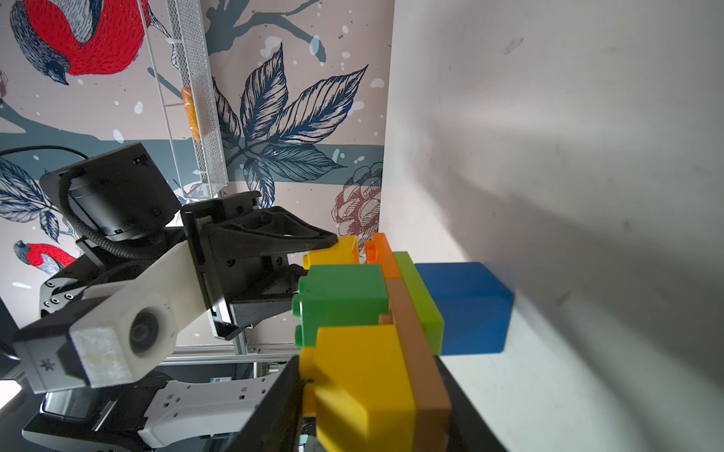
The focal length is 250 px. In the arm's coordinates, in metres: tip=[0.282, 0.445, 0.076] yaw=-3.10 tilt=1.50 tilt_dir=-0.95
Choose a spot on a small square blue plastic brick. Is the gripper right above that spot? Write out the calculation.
Small square blue plastic brick: pixel (473, 300)
Where the gripper would land: (528, 370)
Offset right in the picture ≈ 0.002 m
Offset up in the picture ≈ 0.025 m
Picture right, in the arm's axes = (cos(yaw), sin(yaw)) = (cos(-3.10), sin(-3.10)) = (-0.999, -0.042)
Picture up, in the arm's axes = (-sin(yaw), cos(yaw)) = (0.042, -0.999)
Move = offset right × picture right + offset up × picture up = 0.002 × (-0.999, -0.042) + 0.025 × (0.042, -0.999) = (-0.001, -0.025) m
Target = tip + move = (0.282, 0.445) + (-0.001, -0.025) = (0.281, 0.420) m
Distance to move = √((-0.001)² + (-0.025)²) = 0.025 m
Lined up (within 0.02 m)? 0.025 ≥ 0.02, so no
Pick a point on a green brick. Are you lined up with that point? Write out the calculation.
Green brick: pixel (428, 314)
Where the gripper would land: (528, 370)
Offset right in the picture ≈ 0.016 m, after correcting for the viewing angle (in raw pixels, the point is left of the landing spot)
Offset up in the picture ≈ 0.016 m
Picture right, in the arm's axes = (cos(yaw), sin(yaw)) = (cos(-3.10), sin(-3.10)) = (-0.999, -0.042)
Picture up, in the arm's axes = (-sin(yaw), cos(yaw)) = (0.042, -0.999)
Move = offset right × picture right + offset up × picture up = 0.016 × (-0.999, -0.042) + 0.016 × (0.042, -0.999) = (-0.015, -0.017) m
Target = tip + move = (0.282, 0.445) + (-0.015, -0.017) = (0.267, 0.428) m
Distance to move = √((-0.015)² + (-0.017)²) = 0.023 m
Lined up (within 0.02 m)? 0.023 ≥ 0.02, so no
